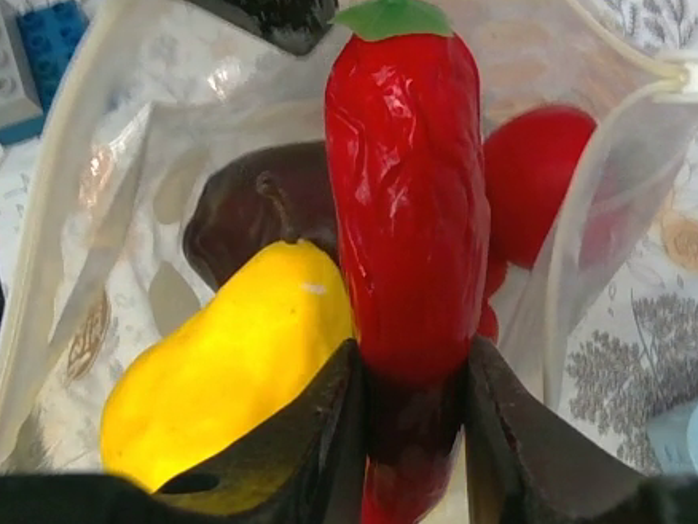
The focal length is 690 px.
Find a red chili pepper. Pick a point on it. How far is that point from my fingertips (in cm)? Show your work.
Where the fingertips would meet: at (415, 352), depth: about 14.9 cm
Red chili pepper: at (400, 99), depth: about 10.5 cm
Forward = object depth - fingertip depth = 10.5 - 14.9 = -4.4 cm
Right of the fingertips: about -0.2 cm
Down from the fingertips: about -4.4 cm
Straight-line distance = sqrt(forward^2 + right^2 + down^2) = sqrt((-4.4)^2 + (-0.2)^2 + (-4.4)^2) = 6.2 cm
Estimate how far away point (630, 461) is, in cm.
34.4
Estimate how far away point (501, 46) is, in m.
0.372
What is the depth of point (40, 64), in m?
0.364
